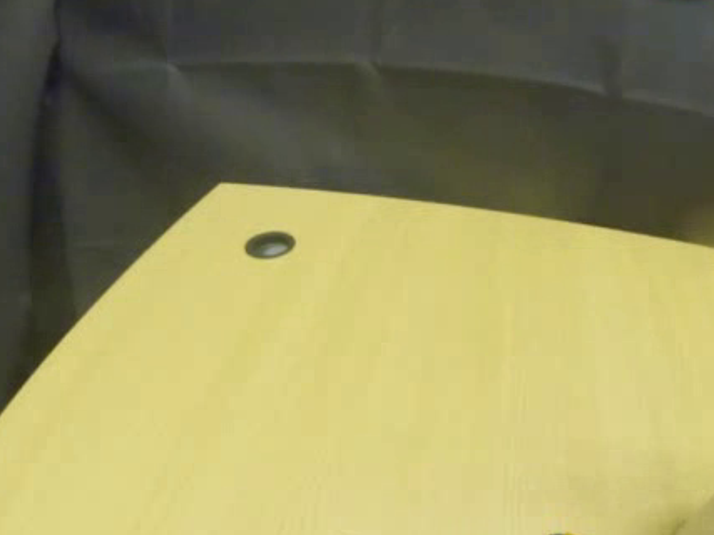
Question: Could you tell me how far apart the black cloth wall @ column 226, row 50 and the light wooden desktop @ column 393, row 385 really are?
Answer: 65.3 cm

Question: The black cloth wall @ column 226, row 50 closer than 60 cm to the lens? Answer yes or no.
Answer: no

Question: What distance separates point column 263, row 482 from point column 104, row 266?
Answer: 72.8 cm

Question: Which one is closer up, point column 104, row 266 or the light wooden desktop @ column 393, row 385?
Answer: the light wooden desktop @ column 393, row 385

Question: What depth would a depth sensor at the camera report for point column 209, row 261?
Answer: 61.0 cm

Question: Would you say point column 358, row 515 sits under 20 cm away from the camera? Answer yes or no.
Answer: no

Question: If you measured from the camera, would point column 402, row 422 or point column 459, row 264 be closer?
Answer: point column 402, row 422

Question: Which is further into the scene, point column 644, row 154 or point column 263, row 482?
Answer: point column 644, row 154

